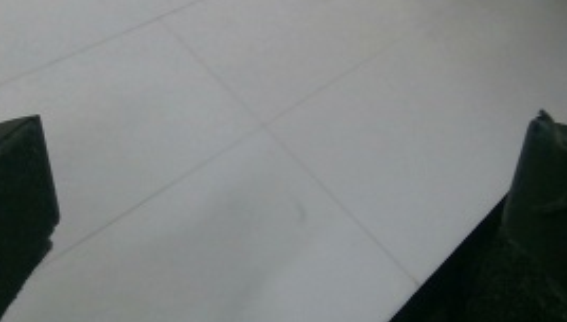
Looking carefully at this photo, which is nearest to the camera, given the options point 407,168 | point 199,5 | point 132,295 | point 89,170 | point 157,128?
point 132,295

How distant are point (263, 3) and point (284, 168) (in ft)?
0.39

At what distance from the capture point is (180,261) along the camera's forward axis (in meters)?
0.19

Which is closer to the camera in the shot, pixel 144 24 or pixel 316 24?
pixel 144 24

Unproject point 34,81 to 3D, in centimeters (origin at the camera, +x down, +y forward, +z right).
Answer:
(-3.9, 22.0, -12.3)

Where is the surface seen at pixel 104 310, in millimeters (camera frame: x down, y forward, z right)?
(58, 172, -70)

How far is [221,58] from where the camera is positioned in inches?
10.12

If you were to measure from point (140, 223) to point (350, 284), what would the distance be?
3.76 inches

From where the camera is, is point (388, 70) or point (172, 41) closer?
point (172, 41)

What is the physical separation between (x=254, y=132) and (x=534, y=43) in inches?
8.74

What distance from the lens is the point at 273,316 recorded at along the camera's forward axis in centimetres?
18.7

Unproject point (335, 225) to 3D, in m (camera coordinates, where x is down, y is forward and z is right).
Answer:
(0.030, 0.218, 0.024)

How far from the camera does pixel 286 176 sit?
225 millimetres

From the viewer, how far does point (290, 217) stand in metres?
0.21

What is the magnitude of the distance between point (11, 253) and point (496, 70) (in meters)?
0.30

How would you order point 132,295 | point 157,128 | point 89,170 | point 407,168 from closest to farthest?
1. point 132,295
2. point 89,170
3. point 157,128
4. point 407,168

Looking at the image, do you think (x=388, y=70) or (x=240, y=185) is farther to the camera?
(x=388, y=70)

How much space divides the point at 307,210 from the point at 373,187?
0.04 metres

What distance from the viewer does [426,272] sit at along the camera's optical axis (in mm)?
217

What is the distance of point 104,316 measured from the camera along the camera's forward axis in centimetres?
17.1

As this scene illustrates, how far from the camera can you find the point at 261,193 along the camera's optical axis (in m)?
0.22

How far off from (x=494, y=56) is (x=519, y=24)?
0.157 ft

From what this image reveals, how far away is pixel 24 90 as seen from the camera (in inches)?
8.49
